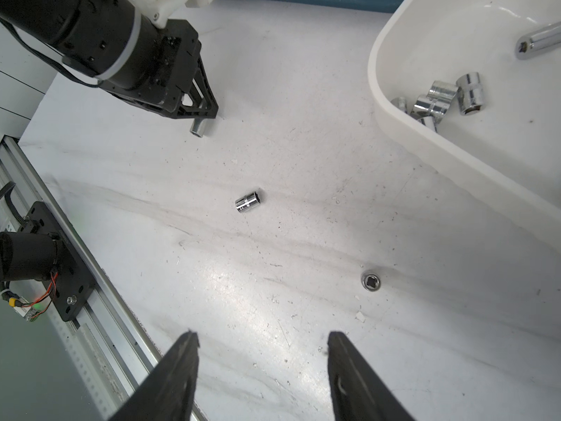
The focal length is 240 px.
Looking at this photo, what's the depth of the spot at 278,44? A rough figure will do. 29cm
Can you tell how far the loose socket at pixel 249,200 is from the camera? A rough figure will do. 27cm
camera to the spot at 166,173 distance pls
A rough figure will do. 31cm
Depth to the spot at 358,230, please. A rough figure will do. 23cm
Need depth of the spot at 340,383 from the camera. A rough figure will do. 9cm
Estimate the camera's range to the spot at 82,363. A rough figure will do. 30cm
